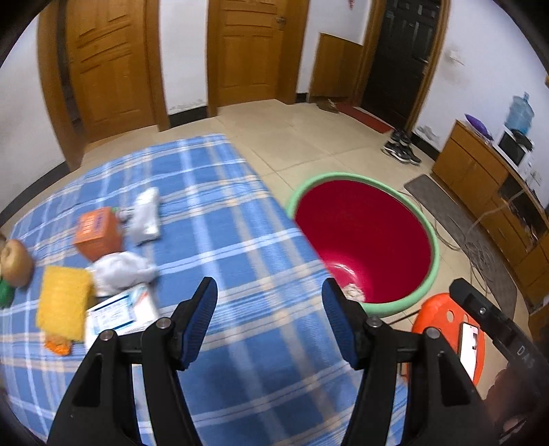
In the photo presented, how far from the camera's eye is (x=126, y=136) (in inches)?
56.09

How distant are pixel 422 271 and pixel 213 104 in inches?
75.39

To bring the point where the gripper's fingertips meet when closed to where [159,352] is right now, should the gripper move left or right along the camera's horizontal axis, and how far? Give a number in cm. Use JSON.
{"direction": "left", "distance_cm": 3.9}

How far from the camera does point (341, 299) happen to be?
0.09 metres

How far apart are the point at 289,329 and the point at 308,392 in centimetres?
6.2

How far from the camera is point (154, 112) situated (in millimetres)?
1468

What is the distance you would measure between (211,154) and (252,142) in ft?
3.88

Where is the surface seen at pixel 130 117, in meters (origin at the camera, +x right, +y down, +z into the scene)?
(-1.267, -0.985, 1.387)

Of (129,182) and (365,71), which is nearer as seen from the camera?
(129,182)

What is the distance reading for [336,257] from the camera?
19.65 inches

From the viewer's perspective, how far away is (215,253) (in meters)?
0.21

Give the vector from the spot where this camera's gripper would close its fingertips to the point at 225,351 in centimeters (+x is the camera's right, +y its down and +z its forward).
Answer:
(-3.9, 7.1, 2.4)

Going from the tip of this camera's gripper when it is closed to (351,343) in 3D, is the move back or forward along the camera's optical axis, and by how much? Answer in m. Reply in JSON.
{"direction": "back", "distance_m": 0.061}

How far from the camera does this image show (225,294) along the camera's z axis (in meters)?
0.19

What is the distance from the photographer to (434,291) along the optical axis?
776mm

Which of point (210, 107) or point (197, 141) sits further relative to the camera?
point (210, 107)

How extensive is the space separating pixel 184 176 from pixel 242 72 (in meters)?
1.99

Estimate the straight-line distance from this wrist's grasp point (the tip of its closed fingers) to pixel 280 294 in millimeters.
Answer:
70

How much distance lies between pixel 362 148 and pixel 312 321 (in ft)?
5.60

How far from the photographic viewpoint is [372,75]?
1.96 m

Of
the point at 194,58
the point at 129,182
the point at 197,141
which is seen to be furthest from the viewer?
the point at 194,58

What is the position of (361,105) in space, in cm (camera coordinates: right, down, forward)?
(122.8, -165.8, 235.6)

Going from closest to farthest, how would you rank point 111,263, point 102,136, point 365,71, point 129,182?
point 111,263 < point 129,182 < point 102,136 < point 365,71

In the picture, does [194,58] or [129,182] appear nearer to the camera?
[129,182]

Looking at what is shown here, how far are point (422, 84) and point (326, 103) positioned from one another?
116.8 centimetres

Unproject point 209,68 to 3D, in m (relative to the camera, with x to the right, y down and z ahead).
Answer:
(-0.506, -1.293, 1.304)

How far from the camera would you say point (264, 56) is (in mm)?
1604
